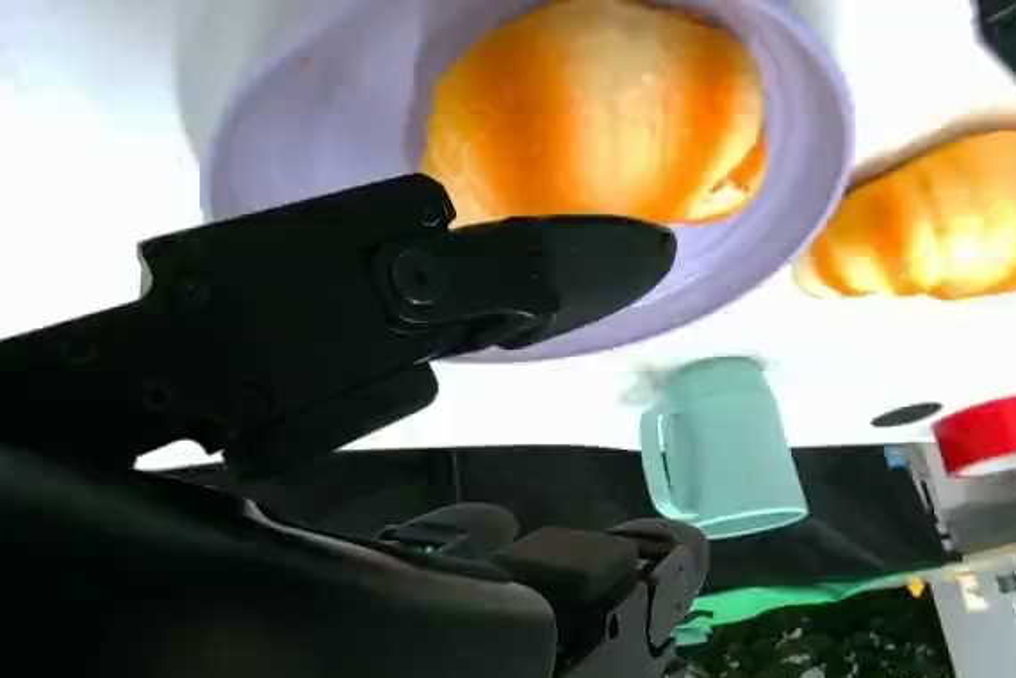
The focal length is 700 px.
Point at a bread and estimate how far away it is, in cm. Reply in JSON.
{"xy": [598, 107], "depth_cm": 16.0}
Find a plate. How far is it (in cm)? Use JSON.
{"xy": [785, 195], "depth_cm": 24.1}
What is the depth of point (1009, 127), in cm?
24.5
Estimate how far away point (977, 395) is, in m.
0.566
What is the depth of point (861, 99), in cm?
22.3
